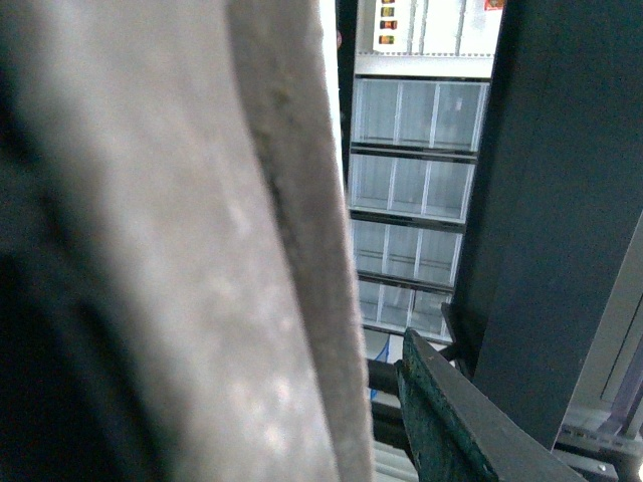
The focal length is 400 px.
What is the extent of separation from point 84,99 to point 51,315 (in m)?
0.03

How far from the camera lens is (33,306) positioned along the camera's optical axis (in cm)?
5.7

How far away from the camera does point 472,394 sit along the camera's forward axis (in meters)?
0.07

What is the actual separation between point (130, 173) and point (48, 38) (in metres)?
0.02

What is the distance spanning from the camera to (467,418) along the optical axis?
2.66 inches

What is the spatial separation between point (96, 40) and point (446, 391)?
0.08 meters

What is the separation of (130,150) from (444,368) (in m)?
0.07

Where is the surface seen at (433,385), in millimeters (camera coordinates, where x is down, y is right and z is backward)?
(27, 22, -77)

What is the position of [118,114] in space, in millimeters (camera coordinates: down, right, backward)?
(-19, -30, -59)

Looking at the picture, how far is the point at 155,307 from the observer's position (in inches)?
2.39

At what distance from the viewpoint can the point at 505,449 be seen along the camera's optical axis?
6.2cm

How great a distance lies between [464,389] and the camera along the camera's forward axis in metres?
0.07

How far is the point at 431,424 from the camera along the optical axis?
7.7cm

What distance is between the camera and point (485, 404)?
0.07m

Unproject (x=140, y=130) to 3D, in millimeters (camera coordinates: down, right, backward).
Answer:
(-18, -27, -61)

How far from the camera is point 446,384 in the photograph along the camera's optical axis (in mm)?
75

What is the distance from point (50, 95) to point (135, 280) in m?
0.03
